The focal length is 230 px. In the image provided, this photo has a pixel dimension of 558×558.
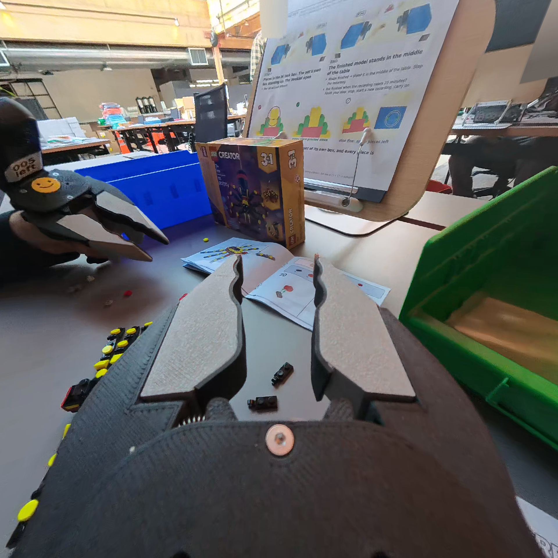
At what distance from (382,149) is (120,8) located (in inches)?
309.81

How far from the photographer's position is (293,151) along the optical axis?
287mm

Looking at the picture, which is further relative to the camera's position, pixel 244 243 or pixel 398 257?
pixel 244 243

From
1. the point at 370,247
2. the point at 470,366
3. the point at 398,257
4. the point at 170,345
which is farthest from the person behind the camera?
the point at 370,247

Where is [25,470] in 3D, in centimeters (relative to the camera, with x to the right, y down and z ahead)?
(-16.8, 12.7, 15.5)

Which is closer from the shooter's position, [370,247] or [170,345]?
[170,345]

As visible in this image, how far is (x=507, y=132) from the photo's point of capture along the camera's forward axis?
1.07 meters

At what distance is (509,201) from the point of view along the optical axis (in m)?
0.20

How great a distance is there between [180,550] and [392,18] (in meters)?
0.44

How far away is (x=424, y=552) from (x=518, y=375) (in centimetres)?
14.1

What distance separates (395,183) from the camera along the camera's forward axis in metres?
0.28

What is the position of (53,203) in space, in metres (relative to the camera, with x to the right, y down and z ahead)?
(-0.254, -0.085, 0.263)

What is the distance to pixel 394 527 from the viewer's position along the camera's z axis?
0.128ft

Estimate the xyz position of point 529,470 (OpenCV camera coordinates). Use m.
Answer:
(0.144, 0.110, 0.134)

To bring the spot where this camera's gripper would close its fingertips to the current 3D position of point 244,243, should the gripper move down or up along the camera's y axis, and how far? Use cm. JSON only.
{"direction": "up", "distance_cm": 4.1}

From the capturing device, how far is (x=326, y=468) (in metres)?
0.05

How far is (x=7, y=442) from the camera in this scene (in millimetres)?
170

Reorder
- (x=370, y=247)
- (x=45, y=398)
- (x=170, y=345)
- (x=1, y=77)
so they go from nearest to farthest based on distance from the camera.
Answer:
(x=170, y=345) < (x=45, y=398) < (x=370, y=247) < (x=1, y=77)

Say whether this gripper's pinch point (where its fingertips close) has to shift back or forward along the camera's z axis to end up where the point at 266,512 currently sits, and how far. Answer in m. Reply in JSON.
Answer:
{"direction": "back", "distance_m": 0.112}

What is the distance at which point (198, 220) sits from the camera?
48.6 cm

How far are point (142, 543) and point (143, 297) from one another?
0.30 meters

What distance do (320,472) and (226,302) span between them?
0.210 ft

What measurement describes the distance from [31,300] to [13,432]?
20.3 cm

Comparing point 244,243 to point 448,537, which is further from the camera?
point 244,243

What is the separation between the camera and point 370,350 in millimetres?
75

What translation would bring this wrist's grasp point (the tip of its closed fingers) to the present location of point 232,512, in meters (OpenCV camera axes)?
(-0.008, 0.054, -0.112)

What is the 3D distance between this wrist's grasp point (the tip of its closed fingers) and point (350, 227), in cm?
27.7
